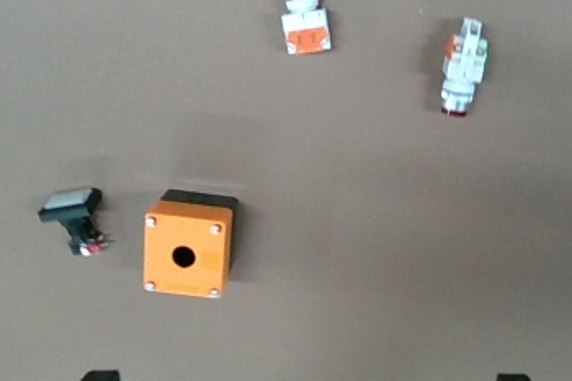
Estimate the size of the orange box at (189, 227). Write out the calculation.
True size ≈ 9.7 cm
Opposite edges: (181, 293), (194, 191)
Apparent size = √((194 - 181)² + (293 - 191)²) = 103 px
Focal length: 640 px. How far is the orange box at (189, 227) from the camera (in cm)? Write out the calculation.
Depth = focal length · true size / apparent size = 640 · 9.7 / 103 = 60.3 cm
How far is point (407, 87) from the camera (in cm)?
58.1
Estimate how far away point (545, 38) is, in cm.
56.5
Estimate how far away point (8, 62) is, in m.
0.577
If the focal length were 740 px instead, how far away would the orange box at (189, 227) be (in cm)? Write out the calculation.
Depth = focal length · true size / apparent size = 740 · 9.7 / 103 = 69.7 cm
